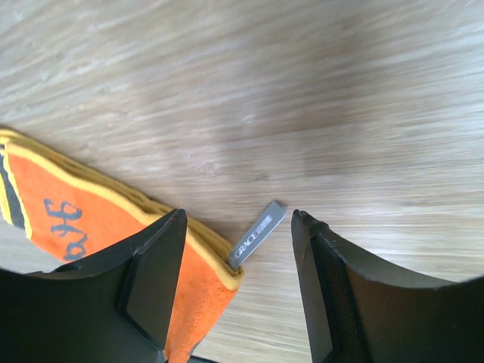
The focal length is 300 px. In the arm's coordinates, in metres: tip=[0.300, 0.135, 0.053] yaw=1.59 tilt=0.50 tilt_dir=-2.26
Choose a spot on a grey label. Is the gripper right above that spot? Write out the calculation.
Grey label: at (273, 215)
Going straight down, the gripper lands at: (263, 179)
Error right in the image ~ 0.009 m
Error up in the image ~ -0.024 m
Image right, in the arm's axes = (cos(yaw), sin(yaw)) = (cos(1.59), sin(1.59)) = (-0.019, 1.000)
Image up, in the arm's axes = (-sin(yaw), cos(yaw)) = (-1.000, -0.019)
Move = error right * image right + error up * image up = 0.009 * (-0.019, 1.000) + (-0.024) * (-1.000, -0.019) = (0.024, 0.009) m
Target = tip + move = (0.300, 0.135) + (0.024, 0.009) = (0.324, 0.144) m
Distance to move = sqrt(0.024**2 + 0.009**2) = 0.026 m
Lined up (within 0.02 m)? 0.026 >= 0.02, so no
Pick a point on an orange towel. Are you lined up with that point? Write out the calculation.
Orange towel: at (78, 211)
Going straight down, the gripper lands at: (263, 179)
Error right in the image ~ -0.163 m
Error up in the image ~ -0.066 m
Image right, in the arm's axes = (cos(yaw), sin(yaw)) = (cos(1.59), sin(1.59)) = (-0.019, 1.000)
Image up, in the arm's axes = (-sin(yaw), cos(yaw)) = (-1.000, -0.019)
Move = error right * image right + error up * image up = -0.163 * (-0.019, 1.000) + (-0.066) * (-1.000, -0.019) = (0.069, -0.162) m
Target = tip + move = (0.300, 0.135) + (0.069, -0.162) = (0.369, -0.027) m
Distance to move = sqrt(0.069**2 + (-0.162)**2) = 0.176 m
Lined up (within 0.02 m)? 0.176 >= 0.02, so no
